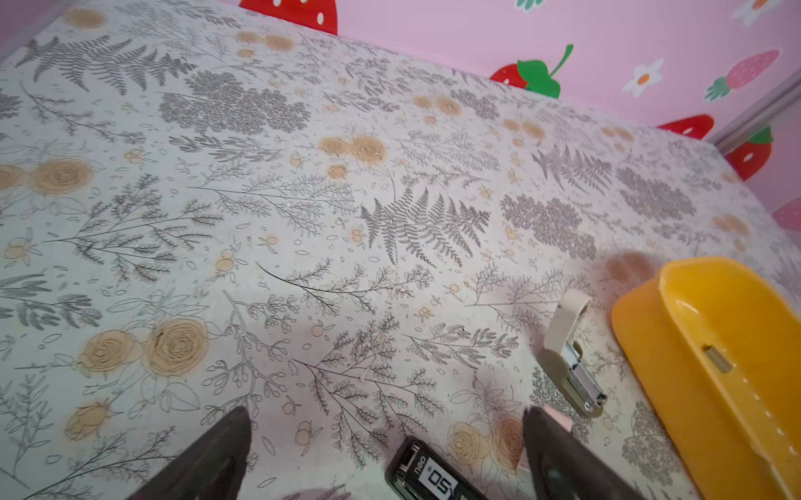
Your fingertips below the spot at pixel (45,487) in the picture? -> no
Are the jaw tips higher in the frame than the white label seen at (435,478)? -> yes
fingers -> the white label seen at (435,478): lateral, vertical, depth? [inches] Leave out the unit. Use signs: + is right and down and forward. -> [1.1, 3.8, 1.4]
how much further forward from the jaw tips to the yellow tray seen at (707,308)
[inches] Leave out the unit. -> 7.7
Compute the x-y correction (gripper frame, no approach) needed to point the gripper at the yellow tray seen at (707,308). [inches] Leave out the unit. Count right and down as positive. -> [14.4, 3.9]
